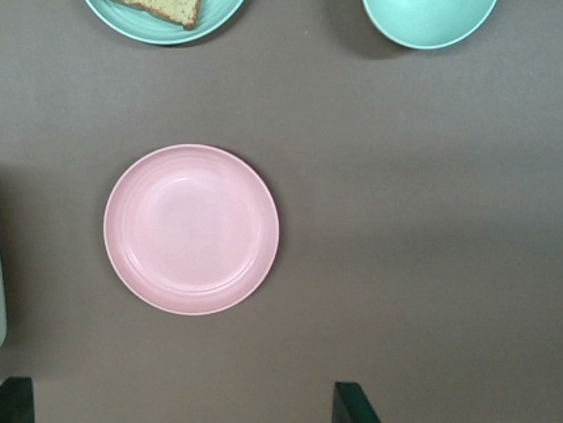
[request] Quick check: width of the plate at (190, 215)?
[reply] Around 8 inches across.
